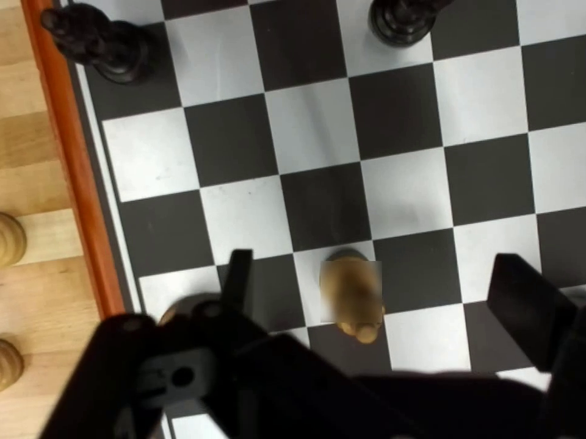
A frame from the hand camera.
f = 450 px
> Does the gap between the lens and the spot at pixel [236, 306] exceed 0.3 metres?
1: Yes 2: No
2
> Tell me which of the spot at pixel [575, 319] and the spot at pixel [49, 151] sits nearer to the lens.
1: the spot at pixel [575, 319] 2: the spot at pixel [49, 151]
1
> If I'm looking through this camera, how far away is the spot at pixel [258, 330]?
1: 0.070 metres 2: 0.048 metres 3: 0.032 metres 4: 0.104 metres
4
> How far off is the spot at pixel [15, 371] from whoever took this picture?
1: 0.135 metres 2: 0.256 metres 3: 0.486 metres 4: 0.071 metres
2
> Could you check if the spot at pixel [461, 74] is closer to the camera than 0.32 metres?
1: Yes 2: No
1
